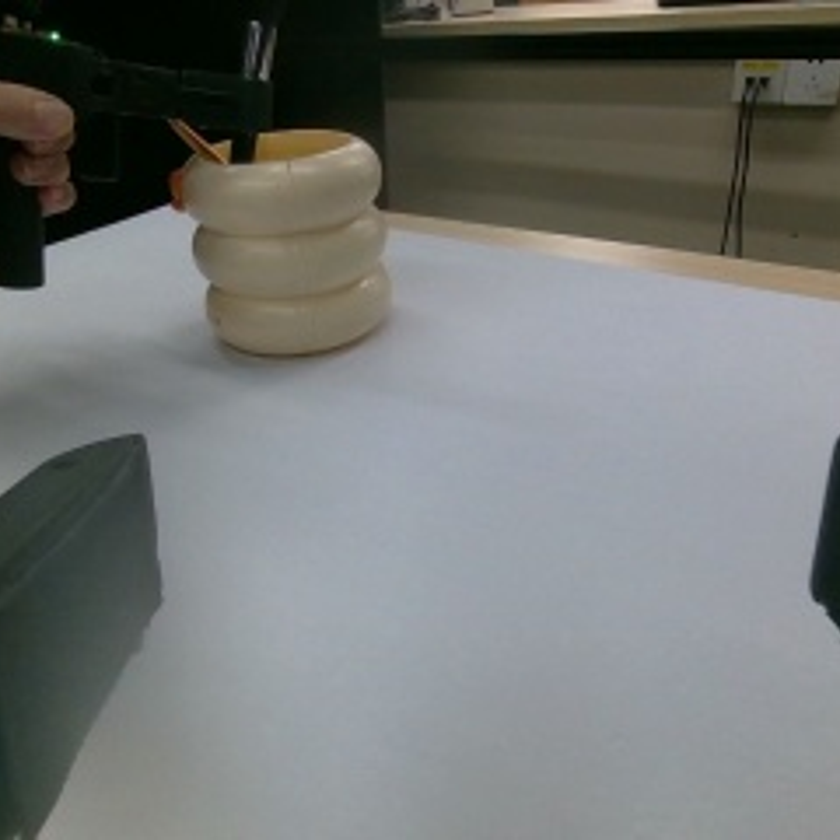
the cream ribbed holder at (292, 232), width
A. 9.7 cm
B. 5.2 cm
A
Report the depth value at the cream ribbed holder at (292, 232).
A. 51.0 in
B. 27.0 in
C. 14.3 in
C
